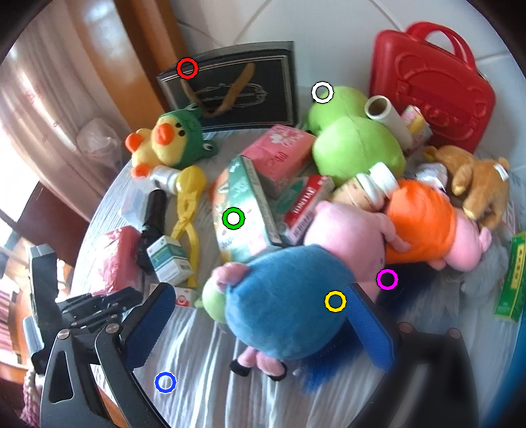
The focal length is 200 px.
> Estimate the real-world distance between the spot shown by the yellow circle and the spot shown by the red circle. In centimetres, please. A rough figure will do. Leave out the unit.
43
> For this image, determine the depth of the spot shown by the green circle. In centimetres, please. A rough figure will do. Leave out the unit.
26
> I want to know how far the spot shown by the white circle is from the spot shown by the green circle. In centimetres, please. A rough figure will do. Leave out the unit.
48
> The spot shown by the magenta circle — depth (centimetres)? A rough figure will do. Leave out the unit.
21
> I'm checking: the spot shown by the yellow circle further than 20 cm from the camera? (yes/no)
no
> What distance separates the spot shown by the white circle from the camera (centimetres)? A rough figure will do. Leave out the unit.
47
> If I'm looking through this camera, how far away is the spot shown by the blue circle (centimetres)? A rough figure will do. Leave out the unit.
20
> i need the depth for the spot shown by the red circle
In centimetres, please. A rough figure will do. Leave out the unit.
29
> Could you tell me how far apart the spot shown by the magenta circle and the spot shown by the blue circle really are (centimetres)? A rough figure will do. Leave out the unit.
34
